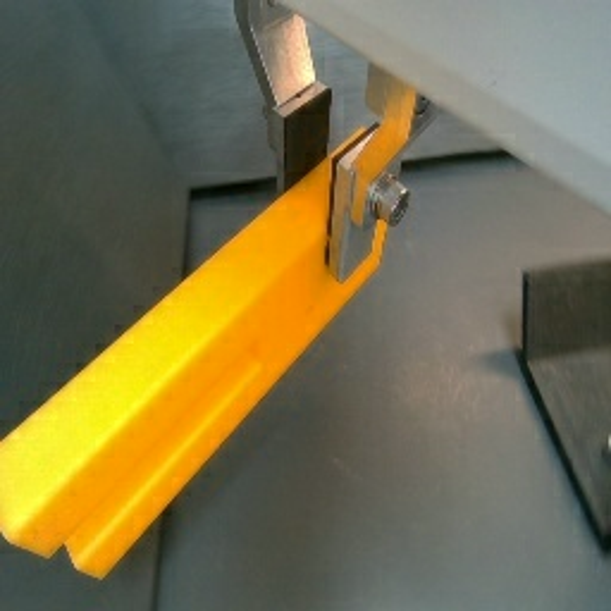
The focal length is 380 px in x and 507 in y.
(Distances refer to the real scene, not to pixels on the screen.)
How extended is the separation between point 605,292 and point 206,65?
11.42 inches

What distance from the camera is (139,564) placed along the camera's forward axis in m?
0.16

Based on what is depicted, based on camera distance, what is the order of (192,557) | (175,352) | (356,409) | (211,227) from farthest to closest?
1. (211,227)
2. (356,409)
3. (192,557)
4. (175,352)

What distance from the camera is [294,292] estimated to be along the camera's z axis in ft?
0.48

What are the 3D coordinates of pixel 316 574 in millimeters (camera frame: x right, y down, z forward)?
(8, 93, 173)

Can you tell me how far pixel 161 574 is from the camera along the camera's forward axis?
175mm

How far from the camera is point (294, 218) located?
0.476ft

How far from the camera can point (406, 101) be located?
12.3cm

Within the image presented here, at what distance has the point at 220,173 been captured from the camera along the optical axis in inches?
11.54

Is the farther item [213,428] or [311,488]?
[311,488]

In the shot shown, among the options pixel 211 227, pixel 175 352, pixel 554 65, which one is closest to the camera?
pixel 554 65

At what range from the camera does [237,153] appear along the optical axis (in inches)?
11.52

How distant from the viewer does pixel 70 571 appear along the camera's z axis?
0.468 feet

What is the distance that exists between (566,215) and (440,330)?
0.14m

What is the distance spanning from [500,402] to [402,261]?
94 millimetres

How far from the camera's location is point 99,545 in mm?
122

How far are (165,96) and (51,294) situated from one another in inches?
6.33

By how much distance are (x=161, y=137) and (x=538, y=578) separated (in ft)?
1.03

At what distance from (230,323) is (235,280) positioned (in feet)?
0.04

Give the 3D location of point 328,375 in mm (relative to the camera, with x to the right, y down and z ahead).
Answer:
(18, 30, 223)

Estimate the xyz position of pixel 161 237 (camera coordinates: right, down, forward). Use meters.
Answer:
(-0.092, -0.035, 0.250)

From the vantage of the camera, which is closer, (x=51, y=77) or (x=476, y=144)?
(x=51, y=77)

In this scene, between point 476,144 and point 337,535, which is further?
point 476,144
